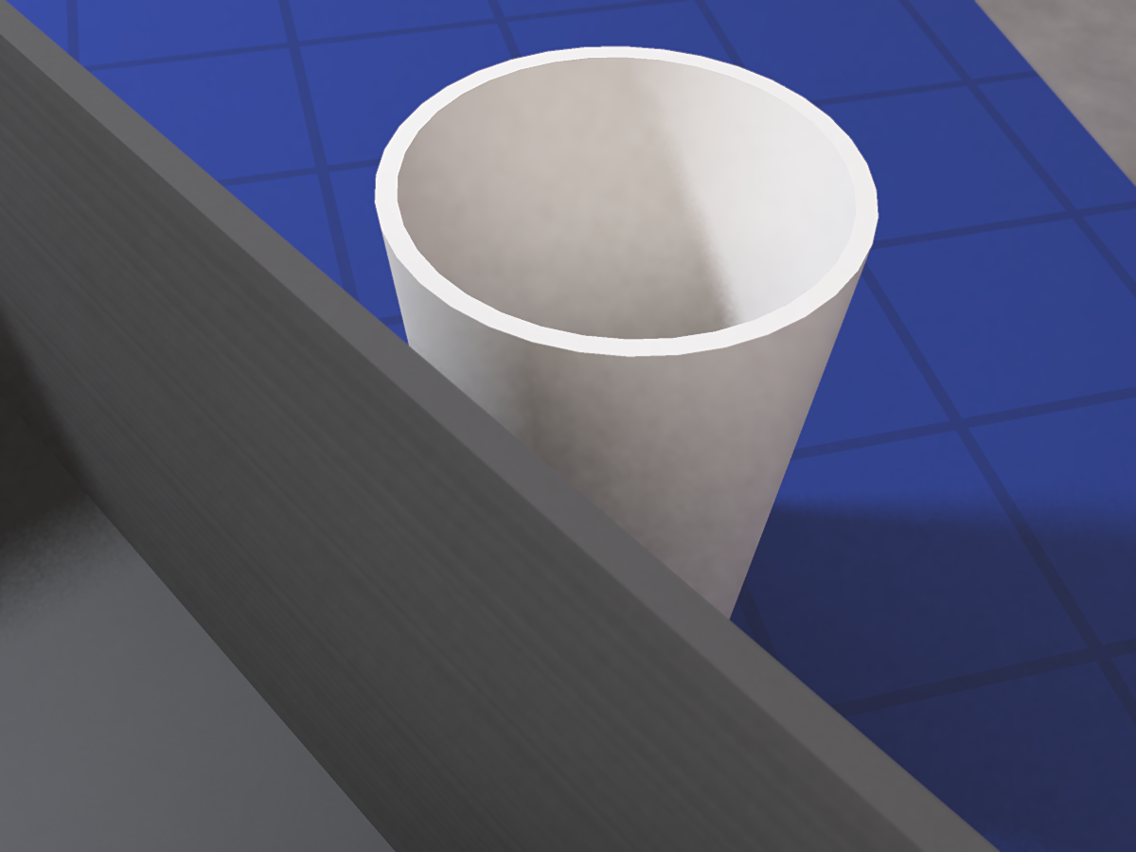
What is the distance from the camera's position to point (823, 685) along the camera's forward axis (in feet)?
0.831

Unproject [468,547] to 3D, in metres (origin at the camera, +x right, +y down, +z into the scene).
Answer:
(-0.010, 0.012, 0.141)

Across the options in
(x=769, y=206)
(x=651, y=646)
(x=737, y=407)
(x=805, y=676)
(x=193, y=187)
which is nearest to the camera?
(x=651, y=646)

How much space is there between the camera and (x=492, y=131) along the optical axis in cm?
21.8

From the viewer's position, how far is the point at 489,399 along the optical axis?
188 mm

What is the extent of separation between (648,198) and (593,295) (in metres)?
0.022

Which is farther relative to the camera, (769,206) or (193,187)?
(769,206)

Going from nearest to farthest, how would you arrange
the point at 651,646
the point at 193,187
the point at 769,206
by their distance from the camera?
the point at 651,646, the point at 193,187, the point at 769,206

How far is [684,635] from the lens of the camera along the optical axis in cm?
11.5

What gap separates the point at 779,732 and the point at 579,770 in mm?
42

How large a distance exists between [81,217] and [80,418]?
69mm

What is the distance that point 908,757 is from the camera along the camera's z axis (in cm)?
24.4

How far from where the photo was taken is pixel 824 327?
0.608ft

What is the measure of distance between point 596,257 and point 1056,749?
117 mm

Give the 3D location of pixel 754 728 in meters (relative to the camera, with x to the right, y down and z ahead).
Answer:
(0.015, 0.024, 0.113)

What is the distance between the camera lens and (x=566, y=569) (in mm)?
126

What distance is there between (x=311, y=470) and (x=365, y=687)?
0.041 metres

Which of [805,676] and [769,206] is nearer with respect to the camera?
[769,206]

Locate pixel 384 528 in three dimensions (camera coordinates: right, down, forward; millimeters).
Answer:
(-20, 11, 157)

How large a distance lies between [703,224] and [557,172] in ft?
0.085

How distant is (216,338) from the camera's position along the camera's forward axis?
16.9 cm

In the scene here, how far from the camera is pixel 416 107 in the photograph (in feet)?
1.229
